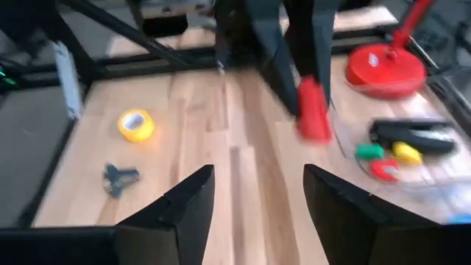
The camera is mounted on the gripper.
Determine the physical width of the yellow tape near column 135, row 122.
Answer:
about 6.1 centimeters
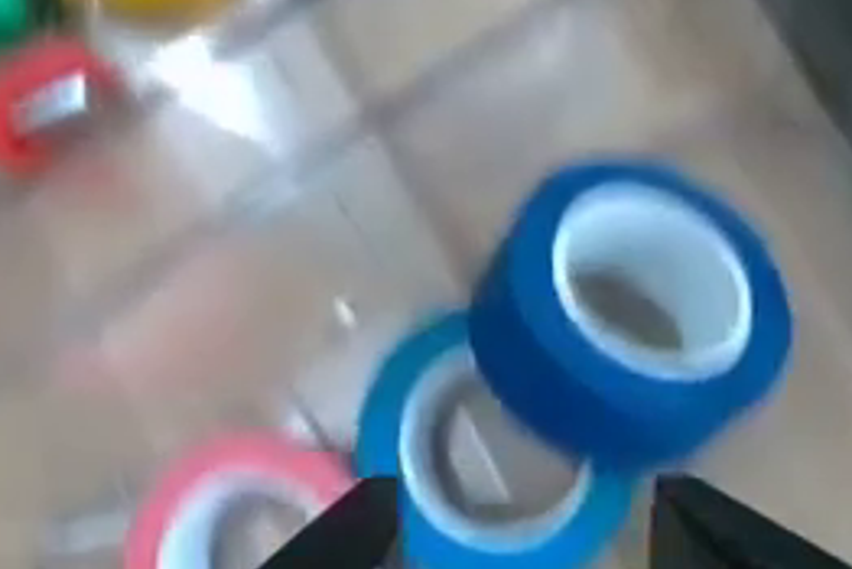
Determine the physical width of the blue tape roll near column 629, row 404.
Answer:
about 5.8 centimeters
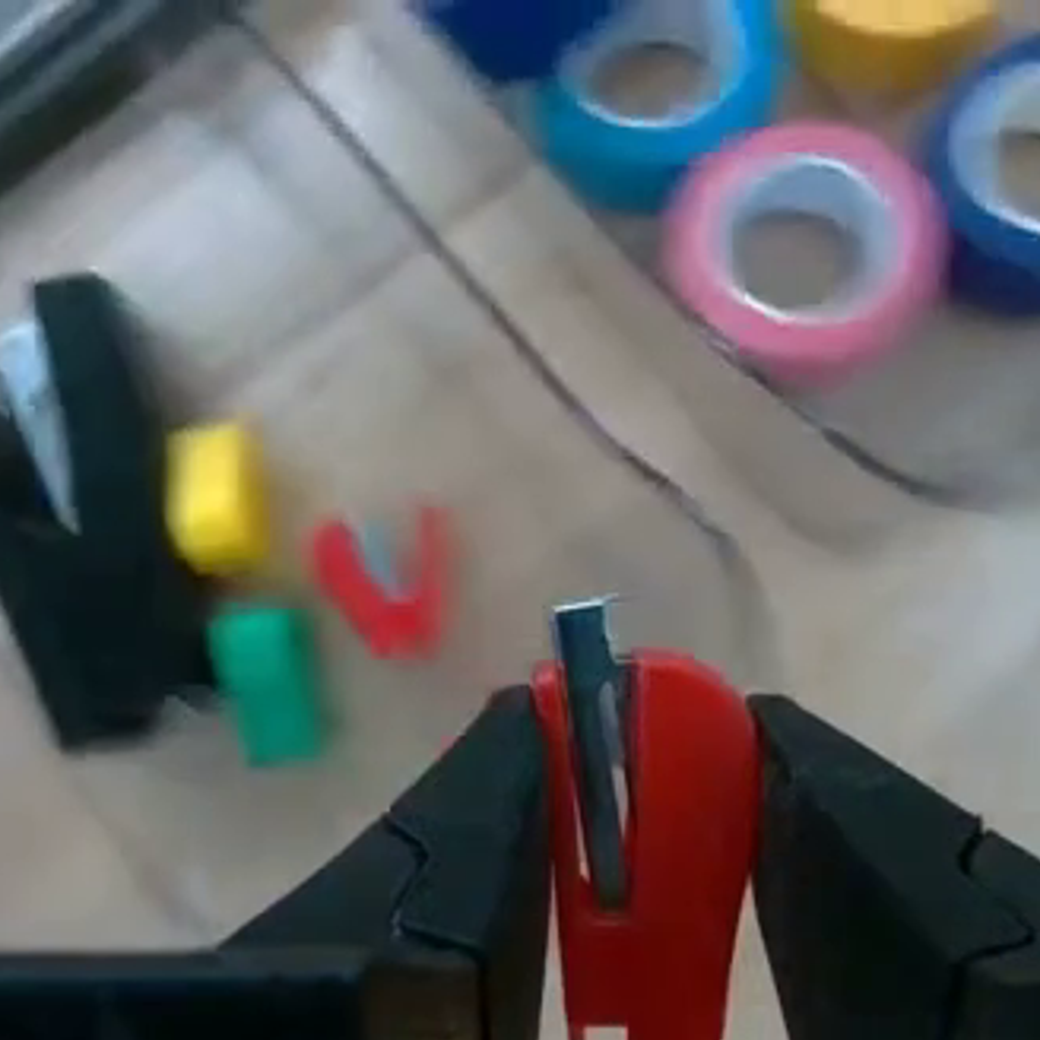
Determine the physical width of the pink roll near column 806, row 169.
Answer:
about 6.2 centimeters
